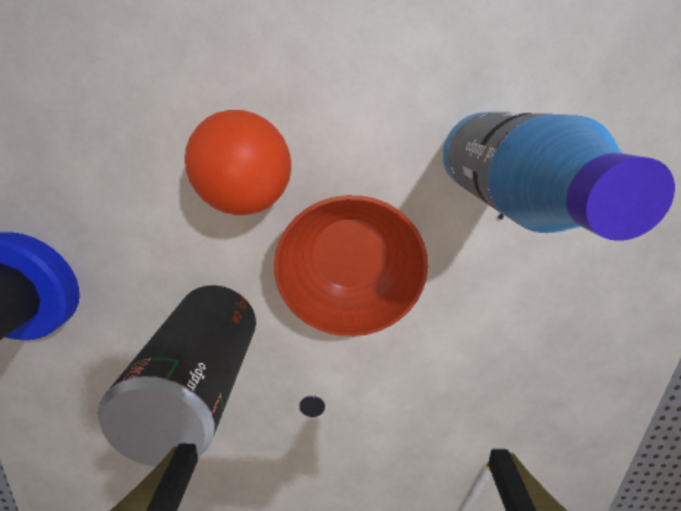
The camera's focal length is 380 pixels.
- Is the distance from the camera to the pen at (470, 500) greater than the distance to the can at (180, 378)? (Y/N)
- Y
- Is the distance from the camera to the coin at (312, 406) greater than the distance to the surface at (356, 6)? (Y/N)
- Y
- Is the distance from the camera to the bowl at (350, 265) greater than the distance to the bottle at (558, 173)? (Y/N)
- Y
- Is the distance from the camera to the surface at (60, 331) greater than the distance to the ball at (237, 161)? (Y/N)
- Y
